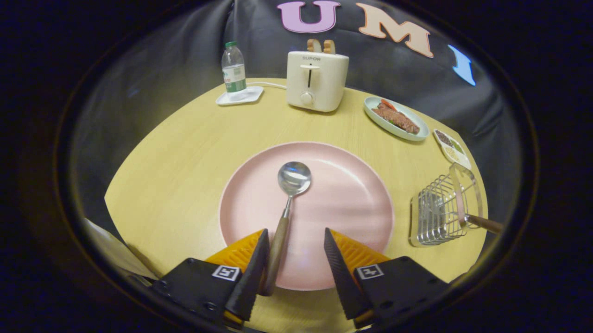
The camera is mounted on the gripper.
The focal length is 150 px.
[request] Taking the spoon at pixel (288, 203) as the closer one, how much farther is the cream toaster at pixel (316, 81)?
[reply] 8.4 cm.
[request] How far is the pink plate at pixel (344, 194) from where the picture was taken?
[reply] 19.6 cm.
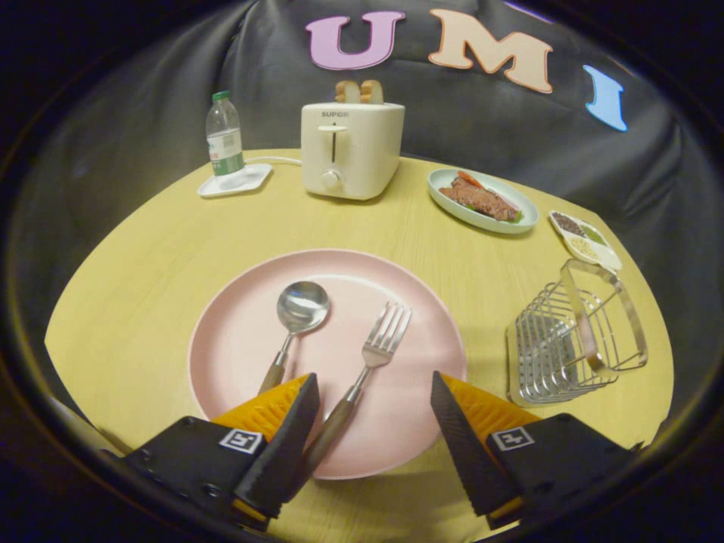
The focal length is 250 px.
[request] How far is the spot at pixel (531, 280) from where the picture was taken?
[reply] 25.8 cm.
